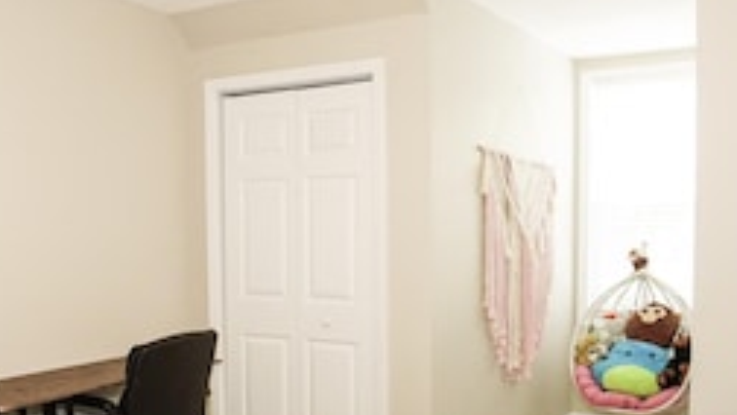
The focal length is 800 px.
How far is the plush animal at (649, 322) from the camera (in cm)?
456.6
